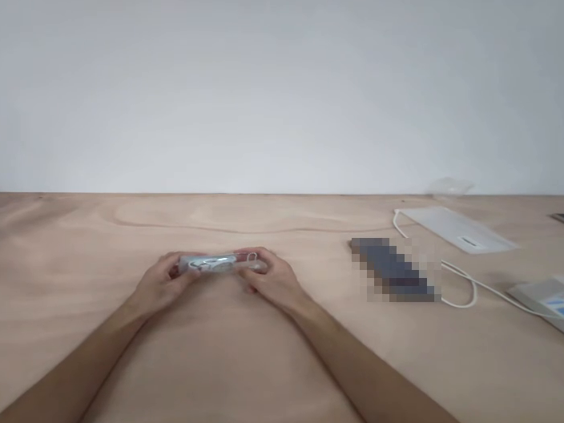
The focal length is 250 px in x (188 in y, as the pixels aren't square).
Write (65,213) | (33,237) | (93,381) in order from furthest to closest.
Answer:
(65,213), (33,237), (93,381)

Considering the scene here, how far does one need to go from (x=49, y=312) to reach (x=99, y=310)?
72 mm

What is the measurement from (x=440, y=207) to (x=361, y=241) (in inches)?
14.65

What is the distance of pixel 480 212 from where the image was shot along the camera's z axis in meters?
0.82

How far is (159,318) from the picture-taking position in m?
0.31

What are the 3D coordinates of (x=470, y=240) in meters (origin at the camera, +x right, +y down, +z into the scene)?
(0.405, 0.086, 0.690)

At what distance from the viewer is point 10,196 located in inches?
19.05

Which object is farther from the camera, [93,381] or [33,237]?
[33,237]

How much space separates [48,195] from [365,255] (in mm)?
763

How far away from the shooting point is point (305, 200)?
713mm

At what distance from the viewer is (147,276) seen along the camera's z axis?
0.32 meters

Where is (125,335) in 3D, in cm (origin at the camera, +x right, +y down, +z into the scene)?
(-18.3, 19.6, 26.3)

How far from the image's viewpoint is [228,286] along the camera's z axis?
0.40m

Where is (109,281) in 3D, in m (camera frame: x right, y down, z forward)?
(-0.273, 0.149, 0.350)

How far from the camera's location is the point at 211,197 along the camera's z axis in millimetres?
636

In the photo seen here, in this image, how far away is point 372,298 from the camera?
448mm

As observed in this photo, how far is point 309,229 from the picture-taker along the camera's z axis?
0.59 m

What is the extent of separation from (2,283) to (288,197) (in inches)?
25.24

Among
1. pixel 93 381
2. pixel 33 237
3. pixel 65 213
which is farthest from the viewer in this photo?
pixel 65 213

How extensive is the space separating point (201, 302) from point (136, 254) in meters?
0.17

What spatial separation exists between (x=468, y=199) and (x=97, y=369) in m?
1.03
